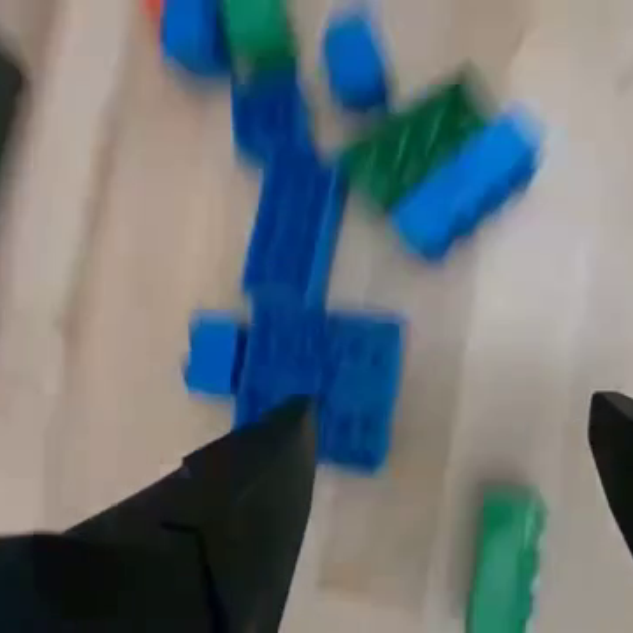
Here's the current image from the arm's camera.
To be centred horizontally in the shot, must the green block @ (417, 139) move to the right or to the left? left
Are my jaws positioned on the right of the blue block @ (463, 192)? Nope
